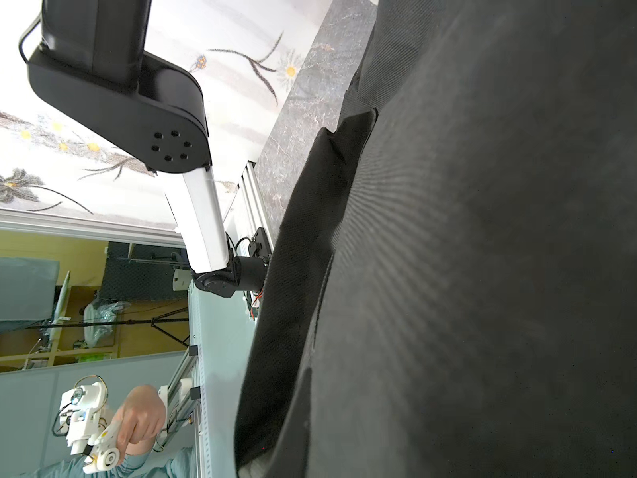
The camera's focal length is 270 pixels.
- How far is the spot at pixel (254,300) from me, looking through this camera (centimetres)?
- ~55.5 centimetres
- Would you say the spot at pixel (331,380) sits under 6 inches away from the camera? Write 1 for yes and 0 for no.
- 1
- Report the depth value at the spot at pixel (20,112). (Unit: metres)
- ~0.484 metres
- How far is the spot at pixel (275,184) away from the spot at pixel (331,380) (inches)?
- ~20.6 inches
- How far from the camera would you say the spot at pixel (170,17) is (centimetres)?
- ~47.3 centimetres
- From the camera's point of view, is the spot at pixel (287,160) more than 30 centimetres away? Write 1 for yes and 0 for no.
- 1
